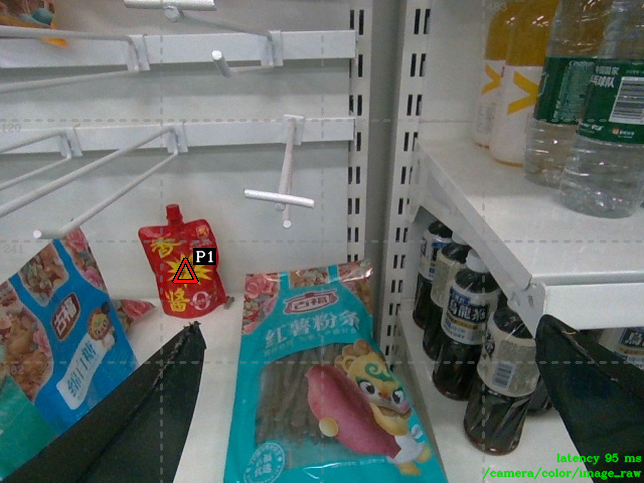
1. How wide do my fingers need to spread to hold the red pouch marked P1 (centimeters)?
9
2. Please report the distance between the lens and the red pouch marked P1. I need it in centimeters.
57
